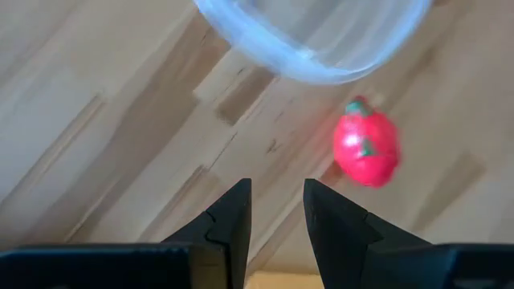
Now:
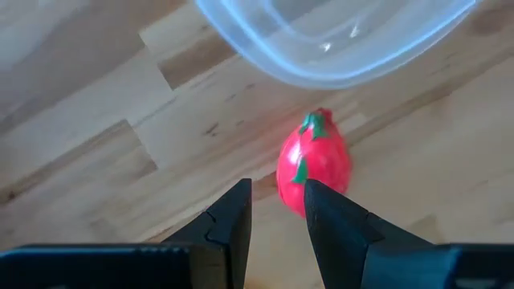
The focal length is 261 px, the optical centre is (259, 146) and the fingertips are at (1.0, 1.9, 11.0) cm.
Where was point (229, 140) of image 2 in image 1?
[288, 150]
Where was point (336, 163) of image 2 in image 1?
[385, 130]
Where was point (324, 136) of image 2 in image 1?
[369, 114]
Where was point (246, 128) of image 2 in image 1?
[298, 135]
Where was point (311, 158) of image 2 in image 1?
[368, 133]
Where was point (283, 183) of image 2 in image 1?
[348, 164]
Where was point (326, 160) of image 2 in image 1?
[381, 131]
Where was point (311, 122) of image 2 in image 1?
[358, 107]
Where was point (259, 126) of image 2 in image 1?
[308, 129]
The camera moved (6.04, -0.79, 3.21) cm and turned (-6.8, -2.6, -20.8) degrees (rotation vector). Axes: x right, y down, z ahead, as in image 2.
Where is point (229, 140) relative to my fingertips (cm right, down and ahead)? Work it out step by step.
Match in image 1: (288, 150)
Lens distortion: small
With the camera's turn undone = (288, 150) rotated by (6.8, 2.6, 20.8) degrees = (302, 132)
Parallax in x = 302 - 229 = 73 px
Pixels from centre = 302 - 259 = 43 px
Depth = (focal length * move right - pixels from centre * move ahead) / parallax = (261 * 6.04 - 43 * 3.21) / 73 = (1576.44 - 138.03) / 73 = 1438.41 / 73 = 19.7 cm
Right of the camera = (x - centre x) * depth / focal length = (229 - 259) * 19.7 / 261 = -2.3 cm
Down from the camera = (y - centre y) * depth / focal length = (140 - 146) * 19.7 / 261 = -0.5 cm
From the fingertips = (right, down, depth) - fingertips = (-2.3, -0.5, 19.7) - (1.0, 1.9, 11.0) = (-3.3, -2.4, 8.7) cm
Between the fingers? no
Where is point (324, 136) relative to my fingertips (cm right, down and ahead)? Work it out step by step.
Match in image 1: (369, 114)
Lens distortion: small
With the camera's turn undone = (369, 114) rotated by (6.8, 2.6, 20.8) degrees = (395, 127)
Parallax in x = 395 - 324 = 71 px
Pixels from centre = 395 - 259 = 136 px
Depth = (focal length * move right - pixels from centre * move ahead) / parallax = (261 * 6.04 - 136 * 3.21) / 71 = (1576.44 - 436.56) / 71 = 1139.88 / 71 = 16.1 cm
Right of the camera = (x - centre x) * depth / focal length = (324 - 259) * 16.1 / 261 = 4.0 cm
Down from the camera = (y - centre y) * depth / focal length = (136 - 146) * 16.1 / 261 = -0.6 cm
From the fingertips = (right, down, depth) - fingertips = (4.0, -0.6, 16.1) - (1.0, 1.9, 11.0) = (3.0, -2.5, 5.1) cm
Between the fingers? no
